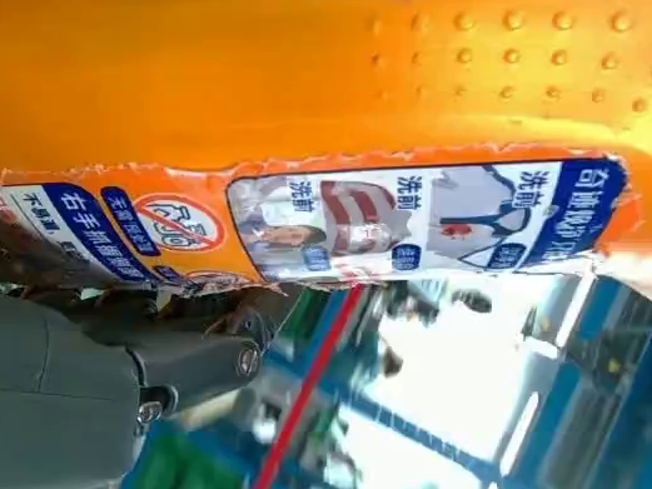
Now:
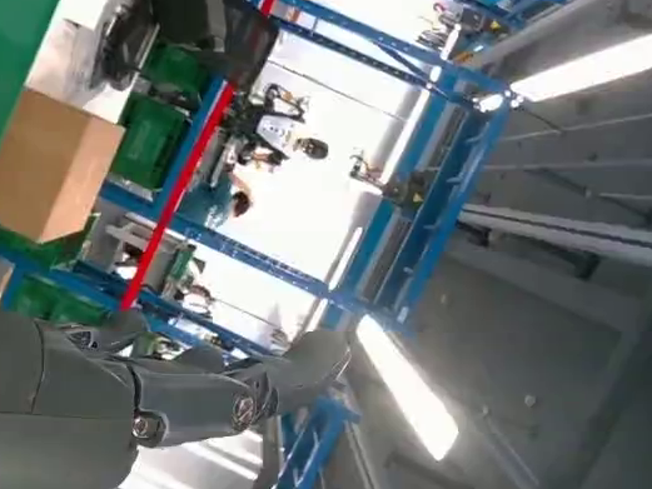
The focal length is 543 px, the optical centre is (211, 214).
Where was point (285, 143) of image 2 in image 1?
[442, 294]
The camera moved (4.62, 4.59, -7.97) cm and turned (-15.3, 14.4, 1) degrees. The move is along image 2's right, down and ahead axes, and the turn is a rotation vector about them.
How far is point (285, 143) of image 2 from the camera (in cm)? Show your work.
In image 1: (442, 294)
Lens distortion: small
With the camera's turn undone = (442, 294) rotated by (15.3, -14.4, -1) degrees = (293, 144)
Parallax in x = 293 - 285 = 8 px, too small to triangulate
Depth ≈ 435.7 cm
